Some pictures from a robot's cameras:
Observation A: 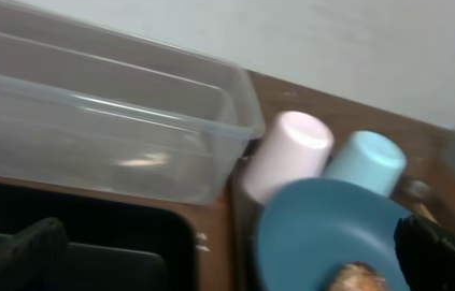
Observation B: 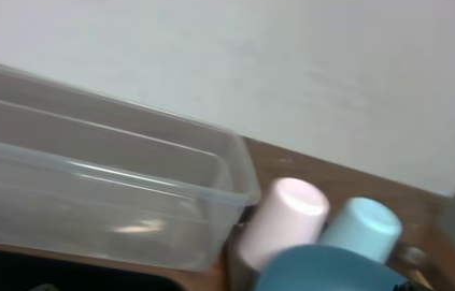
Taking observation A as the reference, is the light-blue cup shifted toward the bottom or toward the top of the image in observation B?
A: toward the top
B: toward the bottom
B

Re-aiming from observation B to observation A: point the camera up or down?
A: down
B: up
A

